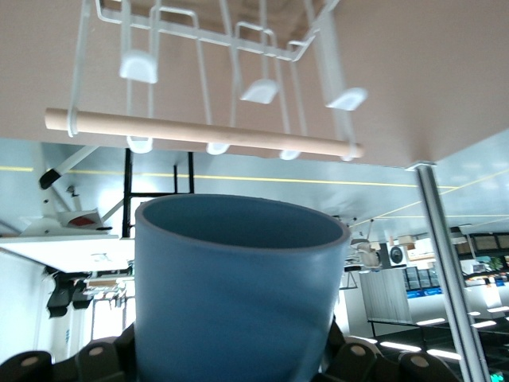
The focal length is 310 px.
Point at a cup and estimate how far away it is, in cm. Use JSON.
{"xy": [234, 294], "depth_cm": 7.9}
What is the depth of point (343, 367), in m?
0.098
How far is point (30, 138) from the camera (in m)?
0.515
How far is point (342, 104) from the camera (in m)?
0.232
